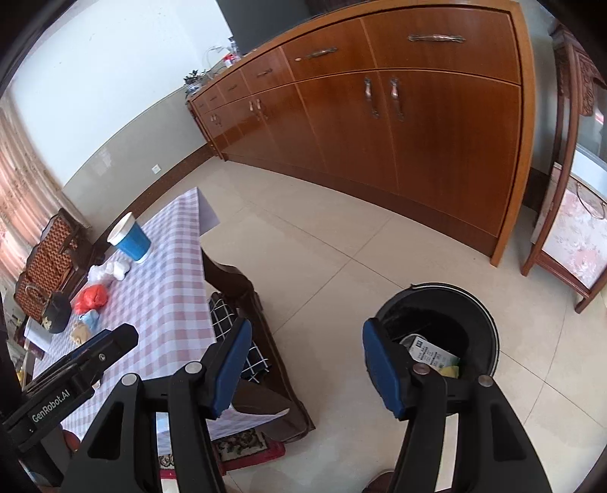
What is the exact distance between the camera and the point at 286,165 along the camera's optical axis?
4.167 ft

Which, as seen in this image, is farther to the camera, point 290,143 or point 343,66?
point 290,143

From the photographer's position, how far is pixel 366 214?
0.922 metres

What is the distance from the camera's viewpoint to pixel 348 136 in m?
0.747

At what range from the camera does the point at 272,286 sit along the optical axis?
2.762 feet

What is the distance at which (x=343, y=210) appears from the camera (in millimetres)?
985

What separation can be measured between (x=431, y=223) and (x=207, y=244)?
1.086m

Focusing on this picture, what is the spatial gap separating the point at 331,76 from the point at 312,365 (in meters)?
0.886

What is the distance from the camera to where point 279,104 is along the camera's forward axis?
2.855 ft

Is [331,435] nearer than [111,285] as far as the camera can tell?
No

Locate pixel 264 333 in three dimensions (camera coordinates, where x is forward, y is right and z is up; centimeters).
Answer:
(61.2, -11.5, -19.9)

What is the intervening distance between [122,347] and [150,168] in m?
2.746

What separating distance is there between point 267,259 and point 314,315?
0.345 metres

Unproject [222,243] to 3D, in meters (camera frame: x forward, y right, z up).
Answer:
(1.142, -0.431, 0.091)

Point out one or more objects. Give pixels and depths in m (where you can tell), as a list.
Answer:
- carved wooden stand (568,142)
- long wooden sideboard (379,125): 0.604 m
- wooden sofa (46,266)
- black trash bin (482,319): 0.319 m
- checked cushion (222,318): 0.655 m

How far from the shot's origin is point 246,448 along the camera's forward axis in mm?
409

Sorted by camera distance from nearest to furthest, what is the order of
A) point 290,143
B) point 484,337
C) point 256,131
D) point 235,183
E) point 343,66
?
point 484,337
point 343,66
point 290,143
point 256,131
point 235,183

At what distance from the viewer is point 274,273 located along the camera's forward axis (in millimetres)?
884
